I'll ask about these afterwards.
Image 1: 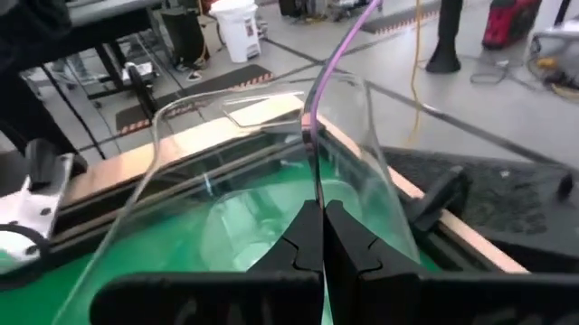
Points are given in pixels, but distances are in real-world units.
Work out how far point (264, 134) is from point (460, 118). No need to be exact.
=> 1.8 meters
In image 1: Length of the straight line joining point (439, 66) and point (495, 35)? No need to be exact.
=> 0.6 meters
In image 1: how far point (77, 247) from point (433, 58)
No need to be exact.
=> 2.6 meters
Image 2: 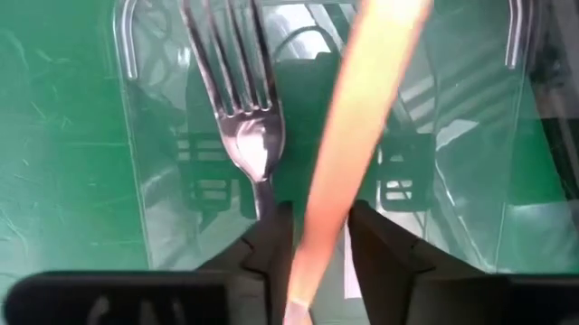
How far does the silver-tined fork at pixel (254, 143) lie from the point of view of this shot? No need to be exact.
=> 0.1 meters
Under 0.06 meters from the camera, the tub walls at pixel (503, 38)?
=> no
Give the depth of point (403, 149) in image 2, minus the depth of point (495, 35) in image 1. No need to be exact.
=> -2.3 meters
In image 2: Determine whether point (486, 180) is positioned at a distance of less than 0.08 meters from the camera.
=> no
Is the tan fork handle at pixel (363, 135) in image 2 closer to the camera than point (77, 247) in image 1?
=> yes
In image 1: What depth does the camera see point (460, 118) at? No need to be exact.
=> 1.8 meters
